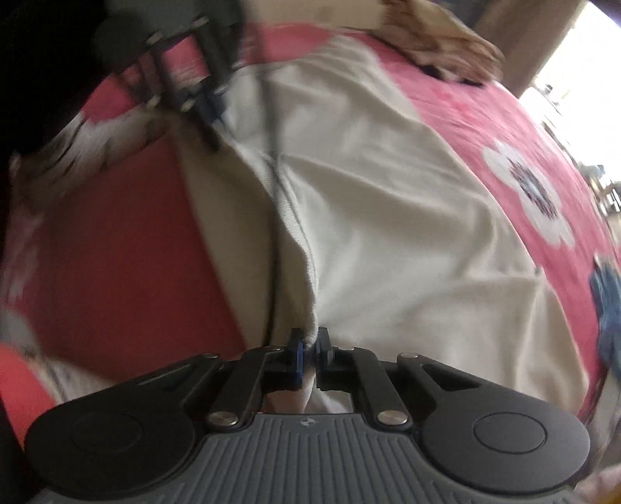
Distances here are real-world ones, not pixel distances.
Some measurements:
**How far is the spot at pixel column 405, row 292 located from the spot at pixel column 312, row 47?**
46.6 centimetres

**What's the z-distance of the spot at pixel column 122, row 81 from the camera?**
15.4 centimetres

**What distance is the spot at pixel column 496, row 471 from the camera at?**
3.5 centimetres

**How much distance separates the camera from the spot at pixel column 294, row 468?**
4.2 centimetres

**The spot at pixel column 294, row 468 to the spot at pixel column 496, row 471, how far?**
4.0 centimetres

